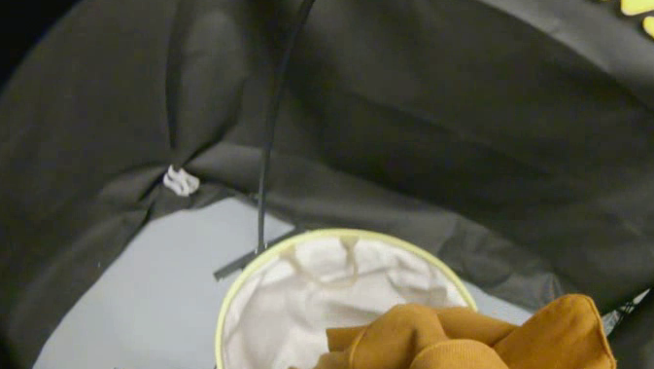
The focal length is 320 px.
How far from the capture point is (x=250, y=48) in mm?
687

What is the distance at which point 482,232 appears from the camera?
2.639ft

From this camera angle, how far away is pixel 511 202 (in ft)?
2.271

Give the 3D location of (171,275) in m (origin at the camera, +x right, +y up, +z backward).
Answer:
(-0.438, -0.234, -0.738)

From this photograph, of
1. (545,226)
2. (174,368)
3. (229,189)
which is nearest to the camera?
(174,368)

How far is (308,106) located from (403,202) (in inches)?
15.36

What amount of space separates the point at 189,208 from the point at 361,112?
2.040ft

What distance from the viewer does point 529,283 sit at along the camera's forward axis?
792 mm

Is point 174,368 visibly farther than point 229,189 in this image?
No

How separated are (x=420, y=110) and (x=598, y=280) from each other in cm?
77.6

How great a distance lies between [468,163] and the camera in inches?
26.43

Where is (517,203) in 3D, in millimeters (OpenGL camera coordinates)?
(480, -40, -686)

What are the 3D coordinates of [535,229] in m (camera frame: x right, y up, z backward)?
(0.570, -0.120, -0.707)

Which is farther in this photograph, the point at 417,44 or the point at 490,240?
the point at 490,240

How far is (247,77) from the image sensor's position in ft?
2.470

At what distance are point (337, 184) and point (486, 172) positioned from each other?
1.338ft

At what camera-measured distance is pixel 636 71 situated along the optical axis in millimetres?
346

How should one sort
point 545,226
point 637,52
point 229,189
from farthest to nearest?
point 229,189 > point 545,226 > point 637,52

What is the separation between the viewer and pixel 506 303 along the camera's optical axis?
2.676 ft

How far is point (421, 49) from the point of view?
0.545 metres

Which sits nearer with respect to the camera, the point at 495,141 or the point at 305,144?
the point at 495,141

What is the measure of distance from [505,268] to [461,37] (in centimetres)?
78.3

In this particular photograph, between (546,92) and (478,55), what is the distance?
0.159 meters
